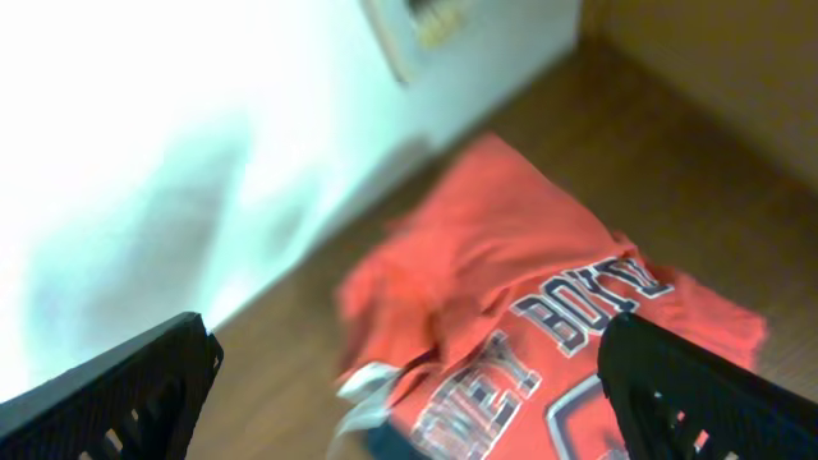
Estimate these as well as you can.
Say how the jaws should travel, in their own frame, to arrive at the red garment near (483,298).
Right 4.9 cm, then down 7.9 cm, then forward 15.1 cm
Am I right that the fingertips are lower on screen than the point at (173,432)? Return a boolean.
False
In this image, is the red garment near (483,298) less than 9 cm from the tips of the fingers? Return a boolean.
False
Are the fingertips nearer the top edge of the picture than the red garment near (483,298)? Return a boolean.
False
